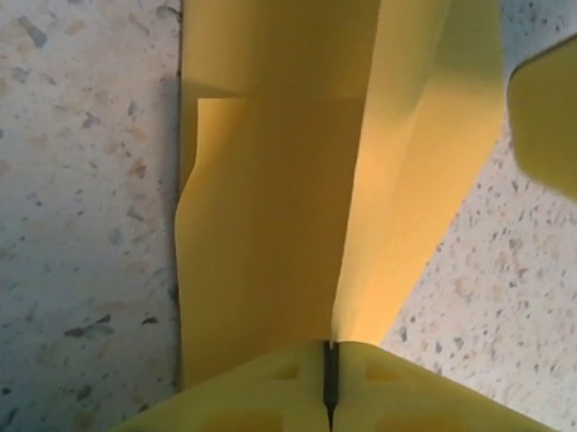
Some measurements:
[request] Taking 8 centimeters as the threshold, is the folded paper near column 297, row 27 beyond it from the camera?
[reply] Yes
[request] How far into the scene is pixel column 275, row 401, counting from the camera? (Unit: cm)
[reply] Approx. 7 centimeters
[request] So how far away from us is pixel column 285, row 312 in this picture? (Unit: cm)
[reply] Approx. 11 centimeters
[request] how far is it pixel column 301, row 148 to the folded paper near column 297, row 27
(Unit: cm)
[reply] Approx. 2 centimeters
